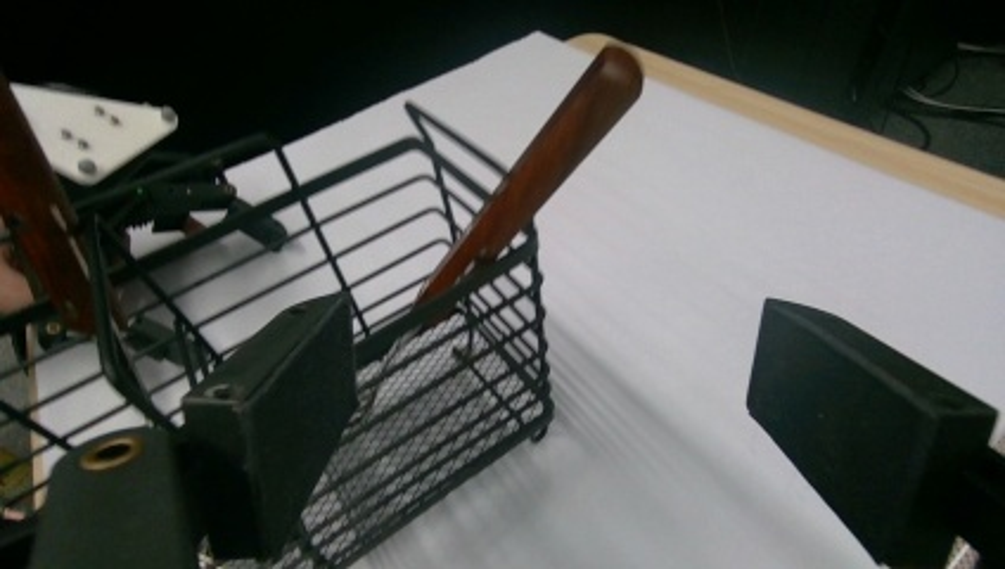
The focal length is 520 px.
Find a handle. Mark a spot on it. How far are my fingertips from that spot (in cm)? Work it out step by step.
Where the fingertips would meet: at (542, 314), depth ≈ 11.2 cm
Handle: at (605, 91), depth ≈ 10.4 cm
Ahead = object depth - fingertip depth = 10.4 - 11.2 = -0.8 cm
Right of the fingertips ≈ 1.2 cm
Down from the fingertips ≈ -4.6 cm
Straight-line distance = sqrt(ahead^2 + right^2 + down^2) = sqrt((-0.8)^2 + 1.2^2 + (-4.6)^2) = 4.8 cm
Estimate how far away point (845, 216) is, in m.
0.321
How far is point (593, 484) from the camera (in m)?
0.226
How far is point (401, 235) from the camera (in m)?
0.363
